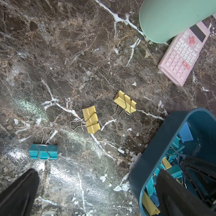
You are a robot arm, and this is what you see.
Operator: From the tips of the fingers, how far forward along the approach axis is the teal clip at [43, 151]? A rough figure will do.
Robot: 0.11 m forward.
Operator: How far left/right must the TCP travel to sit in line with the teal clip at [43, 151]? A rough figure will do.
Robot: Looks like 0.10 m to the left.
